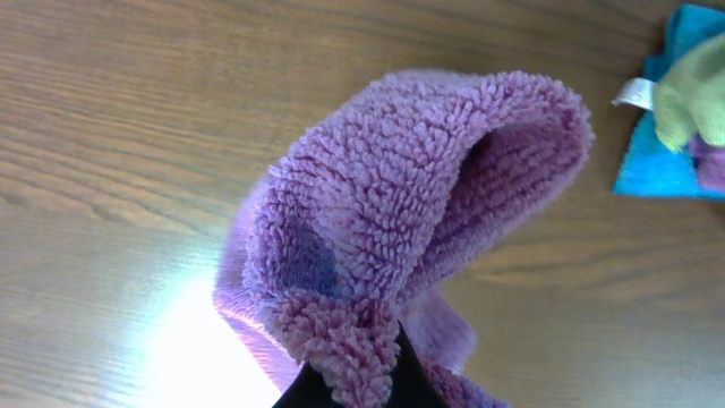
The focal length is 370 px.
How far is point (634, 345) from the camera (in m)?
0.319
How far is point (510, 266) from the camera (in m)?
0.321
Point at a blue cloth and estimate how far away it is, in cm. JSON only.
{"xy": [658, 175], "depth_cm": 28.9}
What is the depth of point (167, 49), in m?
0.325
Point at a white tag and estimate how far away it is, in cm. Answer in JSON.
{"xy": [636, 95], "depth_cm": 29.5}
